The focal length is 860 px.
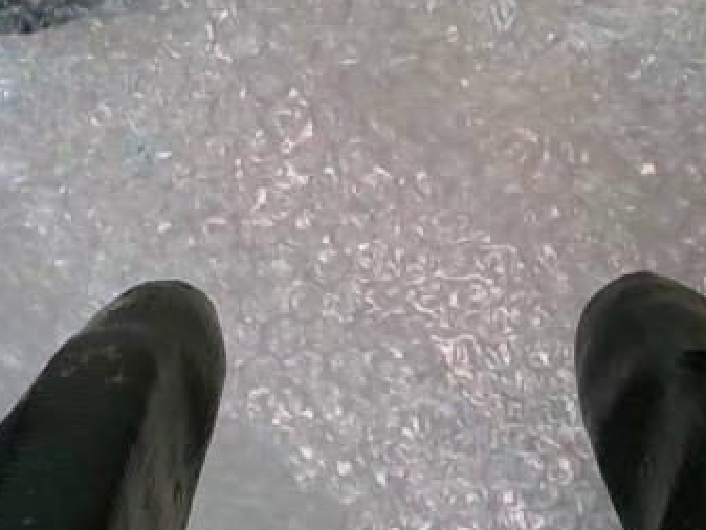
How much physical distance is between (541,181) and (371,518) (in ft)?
0.46

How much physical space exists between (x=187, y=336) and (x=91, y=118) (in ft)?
0.38

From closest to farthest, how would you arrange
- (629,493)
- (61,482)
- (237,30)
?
1. (61,482)
2. (629,493)
3. (237,30)

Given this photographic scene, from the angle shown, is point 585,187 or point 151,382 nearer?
point 151,382

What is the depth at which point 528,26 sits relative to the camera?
0.18 m

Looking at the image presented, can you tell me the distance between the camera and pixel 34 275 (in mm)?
223

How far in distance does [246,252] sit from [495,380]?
79 mm

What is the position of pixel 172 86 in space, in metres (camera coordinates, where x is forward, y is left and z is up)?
(0.189, 0.040, 0.040)

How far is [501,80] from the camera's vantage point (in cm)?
18.8

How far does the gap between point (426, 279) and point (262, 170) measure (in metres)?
0.05

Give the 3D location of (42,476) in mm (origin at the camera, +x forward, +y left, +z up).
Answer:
(62, 23, -16)

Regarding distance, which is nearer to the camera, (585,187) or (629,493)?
(629,493)

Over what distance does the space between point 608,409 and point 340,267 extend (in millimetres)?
131

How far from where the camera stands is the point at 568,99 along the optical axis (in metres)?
0.19

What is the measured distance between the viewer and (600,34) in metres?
0.18

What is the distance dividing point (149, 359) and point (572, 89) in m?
0.14

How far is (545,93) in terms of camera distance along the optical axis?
0.19m

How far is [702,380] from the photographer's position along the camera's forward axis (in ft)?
0.24

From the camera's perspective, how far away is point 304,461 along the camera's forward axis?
10.60 inches

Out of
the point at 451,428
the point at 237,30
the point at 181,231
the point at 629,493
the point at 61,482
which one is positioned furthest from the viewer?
the point at 451,428

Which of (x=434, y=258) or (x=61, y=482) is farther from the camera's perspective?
(x=434, y=258)

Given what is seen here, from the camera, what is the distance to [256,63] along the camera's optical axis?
0.19 metres

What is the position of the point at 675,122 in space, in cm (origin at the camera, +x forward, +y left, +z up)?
(19.3, -7.3, 3.2)
